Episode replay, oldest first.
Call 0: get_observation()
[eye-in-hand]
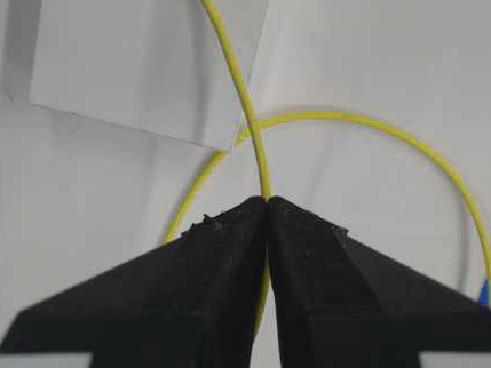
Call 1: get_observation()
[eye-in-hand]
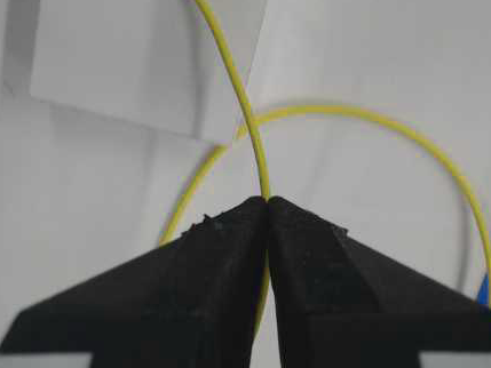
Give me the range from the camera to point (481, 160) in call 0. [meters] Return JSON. {"answer_m": 0.212}
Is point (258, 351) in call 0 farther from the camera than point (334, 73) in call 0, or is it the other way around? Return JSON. {"answer": "point (258, 351) in call 0"}
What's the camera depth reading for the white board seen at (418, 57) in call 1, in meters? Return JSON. {"answer_m": 0.202}
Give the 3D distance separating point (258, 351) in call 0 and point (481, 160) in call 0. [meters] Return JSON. {"answer_m": 0.093}
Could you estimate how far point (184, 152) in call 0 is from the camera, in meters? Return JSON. {"answer_m": 0.213}
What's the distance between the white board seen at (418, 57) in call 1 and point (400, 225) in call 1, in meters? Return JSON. {"answer_m": 0.052}
